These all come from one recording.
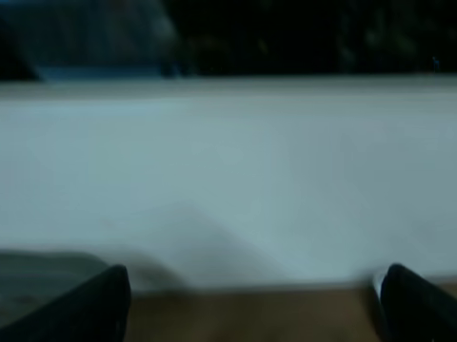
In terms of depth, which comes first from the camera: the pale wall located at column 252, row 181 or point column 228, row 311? The pale wall located at column 252, row 181
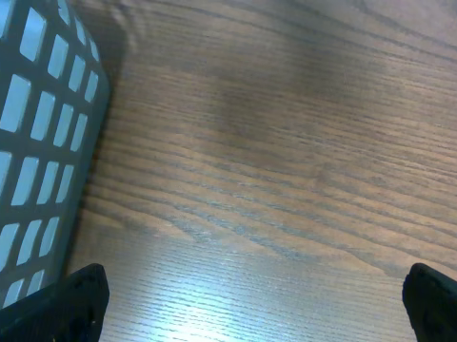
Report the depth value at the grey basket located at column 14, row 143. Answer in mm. ~157 millimetres
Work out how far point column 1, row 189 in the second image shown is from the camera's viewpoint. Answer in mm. ~155 millimetres
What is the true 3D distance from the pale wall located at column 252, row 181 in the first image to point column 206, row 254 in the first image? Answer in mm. ~168 millimetres
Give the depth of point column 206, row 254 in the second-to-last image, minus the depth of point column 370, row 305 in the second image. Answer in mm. 292 millimetres
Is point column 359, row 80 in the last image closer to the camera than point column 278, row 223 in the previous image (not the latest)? Yes
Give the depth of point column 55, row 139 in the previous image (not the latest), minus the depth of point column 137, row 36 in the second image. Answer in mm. 161 millimetres
